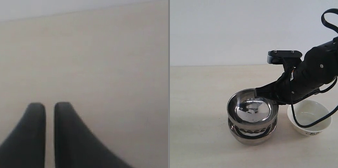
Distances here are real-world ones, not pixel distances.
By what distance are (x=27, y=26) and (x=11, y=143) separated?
1.948 feet

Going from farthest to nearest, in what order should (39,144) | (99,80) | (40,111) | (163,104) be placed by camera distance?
(99,80)
(163,104)
(40,111)
(39,144)

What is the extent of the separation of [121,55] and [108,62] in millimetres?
28

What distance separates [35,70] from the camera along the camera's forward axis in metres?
0.512

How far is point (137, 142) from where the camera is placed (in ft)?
1.215

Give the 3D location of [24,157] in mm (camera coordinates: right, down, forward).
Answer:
(-14, 18, 78)

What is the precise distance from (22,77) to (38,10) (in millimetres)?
240

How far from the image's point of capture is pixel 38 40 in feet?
1.955

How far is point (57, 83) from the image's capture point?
47.4 centimetres

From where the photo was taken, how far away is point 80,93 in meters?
0.449

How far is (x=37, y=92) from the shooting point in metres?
0.462

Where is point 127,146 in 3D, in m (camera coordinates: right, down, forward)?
(0.047, 0.068, 0.367)

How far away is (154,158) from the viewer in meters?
0.353

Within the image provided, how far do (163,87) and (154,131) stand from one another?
84mm

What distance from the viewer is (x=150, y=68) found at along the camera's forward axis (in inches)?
19.10

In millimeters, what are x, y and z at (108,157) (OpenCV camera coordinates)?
(6, 18, 81)

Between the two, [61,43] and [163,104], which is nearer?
[163,104]

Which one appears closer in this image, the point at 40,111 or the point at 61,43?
the point at 40,111

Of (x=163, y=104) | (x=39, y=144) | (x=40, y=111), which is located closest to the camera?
(x=39, y=144)

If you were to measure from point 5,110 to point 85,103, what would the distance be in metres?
0.111

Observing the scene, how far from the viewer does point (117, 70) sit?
19.15 inches

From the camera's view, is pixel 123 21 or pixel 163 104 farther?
pixel 123 21

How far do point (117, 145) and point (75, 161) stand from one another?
29.7 cm
